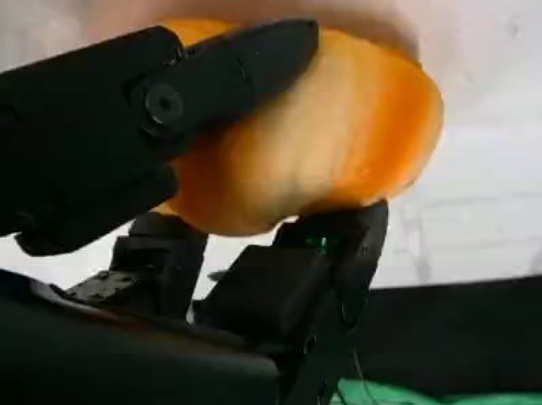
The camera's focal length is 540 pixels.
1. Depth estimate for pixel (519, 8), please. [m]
roughly 0.14 metres
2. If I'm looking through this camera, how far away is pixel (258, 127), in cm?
roughly 11 centimetres
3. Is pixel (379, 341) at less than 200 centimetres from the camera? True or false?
true
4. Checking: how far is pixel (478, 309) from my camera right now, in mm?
roughly 755 millimetres
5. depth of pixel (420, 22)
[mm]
roughly 146 millimetres
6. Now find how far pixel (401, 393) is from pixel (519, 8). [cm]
roughly 70 centimetres
